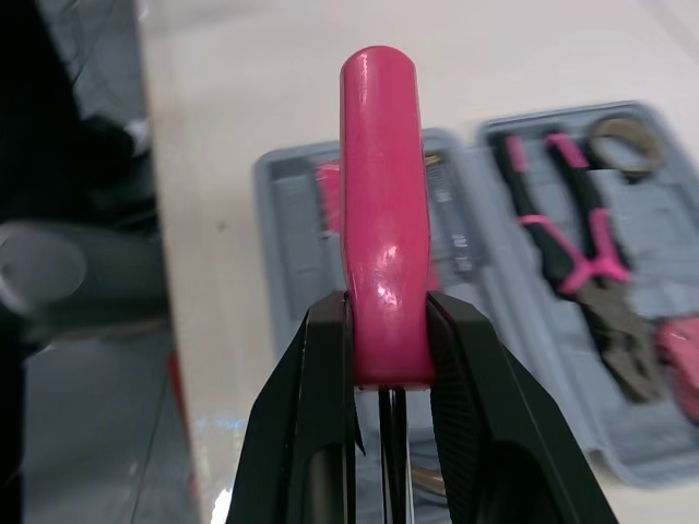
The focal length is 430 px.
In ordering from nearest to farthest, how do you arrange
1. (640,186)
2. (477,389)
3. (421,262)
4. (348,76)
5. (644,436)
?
(477,389)
(421,262)
(348,76)
(644,436)
(640,186)

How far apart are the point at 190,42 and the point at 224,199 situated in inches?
5.52

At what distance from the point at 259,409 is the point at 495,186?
0.670 ft

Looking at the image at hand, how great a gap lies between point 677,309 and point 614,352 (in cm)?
4.6

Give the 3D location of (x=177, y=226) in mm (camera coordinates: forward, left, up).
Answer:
(241, 96, 16)

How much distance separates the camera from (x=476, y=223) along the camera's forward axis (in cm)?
22.8

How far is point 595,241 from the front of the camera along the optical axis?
0.22 metres

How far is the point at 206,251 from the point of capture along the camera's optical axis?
233 mm

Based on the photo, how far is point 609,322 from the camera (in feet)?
0.67

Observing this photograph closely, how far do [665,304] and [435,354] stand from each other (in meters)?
0.19

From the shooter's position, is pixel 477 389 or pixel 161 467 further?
pixel 161 467

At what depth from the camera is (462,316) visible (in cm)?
8.2

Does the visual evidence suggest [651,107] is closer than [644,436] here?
No

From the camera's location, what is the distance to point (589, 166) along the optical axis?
24.8 cm

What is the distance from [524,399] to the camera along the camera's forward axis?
0.06m

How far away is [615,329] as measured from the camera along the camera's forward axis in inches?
7.95

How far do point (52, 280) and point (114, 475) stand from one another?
688 mm

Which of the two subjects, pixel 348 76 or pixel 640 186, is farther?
pixel 640 186

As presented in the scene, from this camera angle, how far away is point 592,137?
25.5 cm

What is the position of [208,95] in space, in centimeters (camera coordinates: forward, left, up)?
(28.5, 9.3, 10.5)

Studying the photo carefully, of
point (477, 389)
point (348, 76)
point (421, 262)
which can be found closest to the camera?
point (477, 389)

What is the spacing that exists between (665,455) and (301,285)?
0.18 m

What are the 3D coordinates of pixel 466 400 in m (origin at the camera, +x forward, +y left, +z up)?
(0.065, -0.018, -0.022)
